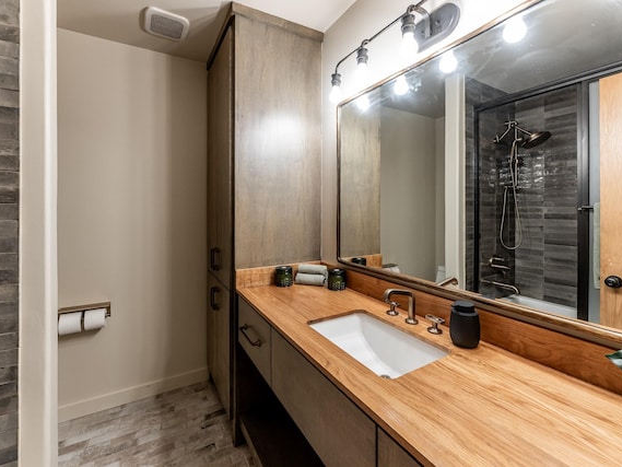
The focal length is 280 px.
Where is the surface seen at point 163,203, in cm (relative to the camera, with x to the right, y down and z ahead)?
(-107, -21, 210)

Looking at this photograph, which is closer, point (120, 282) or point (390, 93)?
point (390, 93)

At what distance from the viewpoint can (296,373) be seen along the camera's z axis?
2.96 ft

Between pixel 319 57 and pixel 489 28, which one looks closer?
pixel 489 28

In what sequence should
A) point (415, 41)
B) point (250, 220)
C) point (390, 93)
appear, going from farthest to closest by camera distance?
point (250, 220) → point (390, 93) → point (415, 41)

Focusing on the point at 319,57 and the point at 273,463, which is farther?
the point at 319,57

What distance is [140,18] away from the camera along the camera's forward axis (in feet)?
5.57

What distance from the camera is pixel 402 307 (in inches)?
49.1

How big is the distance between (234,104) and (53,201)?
0.98 m

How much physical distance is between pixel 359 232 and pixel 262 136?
30.8 inches

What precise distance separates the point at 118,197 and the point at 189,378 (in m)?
1.42

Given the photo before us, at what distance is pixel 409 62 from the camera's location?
1231 millimetres

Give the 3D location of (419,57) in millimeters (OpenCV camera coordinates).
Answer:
(461, -746, 1190)

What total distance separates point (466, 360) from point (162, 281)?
6.60 feet

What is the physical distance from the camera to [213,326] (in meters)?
2.02

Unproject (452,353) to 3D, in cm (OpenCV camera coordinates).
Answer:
(43, 37, 85)

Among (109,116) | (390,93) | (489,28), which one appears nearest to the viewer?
(489,28)

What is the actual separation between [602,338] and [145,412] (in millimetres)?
2354

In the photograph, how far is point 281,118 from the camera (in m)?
1.70

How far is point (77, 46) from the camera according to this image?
186 centimetres

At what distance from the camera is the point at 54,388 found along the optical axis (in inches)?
36.2

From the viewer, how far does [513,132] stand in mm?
900

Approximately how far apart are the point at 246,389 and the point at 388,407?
1283 millimetres
